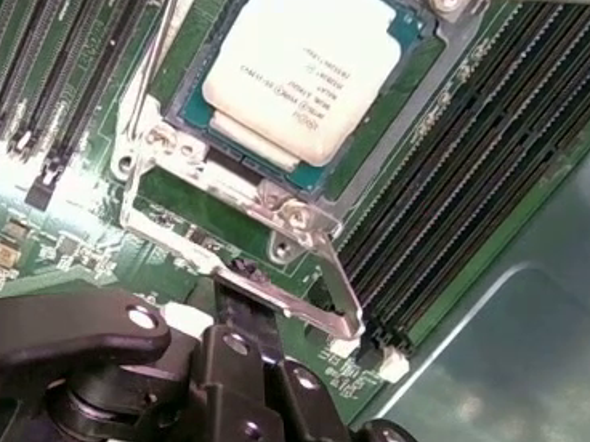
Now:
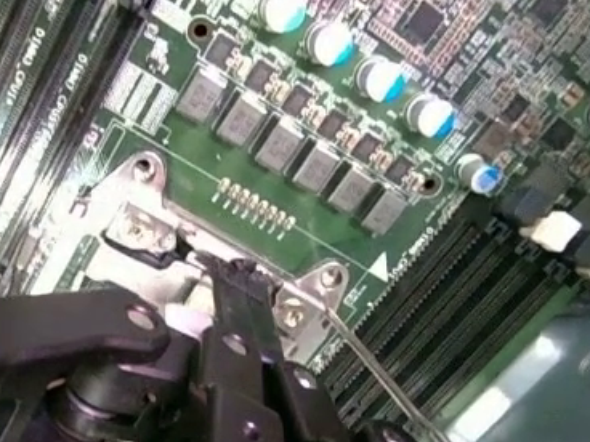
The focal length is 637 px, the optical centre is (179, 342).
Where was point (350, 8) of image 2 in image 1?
out of view
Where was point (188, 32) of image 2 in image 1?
out of view
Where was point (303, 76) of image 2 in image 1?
out of view
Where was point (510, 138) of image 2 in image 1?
out of view
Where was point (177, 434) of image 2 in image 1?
on the gripper
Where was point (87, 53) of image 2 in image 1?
out of view
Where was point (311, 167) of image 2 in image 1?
out of view
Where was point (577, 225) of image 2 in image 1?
out of view
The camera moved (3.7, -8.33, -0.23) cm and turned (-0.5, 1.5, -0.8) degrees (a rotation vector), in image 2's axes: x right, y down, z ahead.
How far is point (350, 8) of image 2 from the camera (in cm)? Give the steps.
Same point in image 1: out of view, so can't triangulate
Depth by eye: about 13.3 cm
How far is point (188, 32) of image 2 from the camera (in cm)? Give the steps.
Same point in image 1: out of view, so can't triangulate
Depth by eye: about 13.4 cm
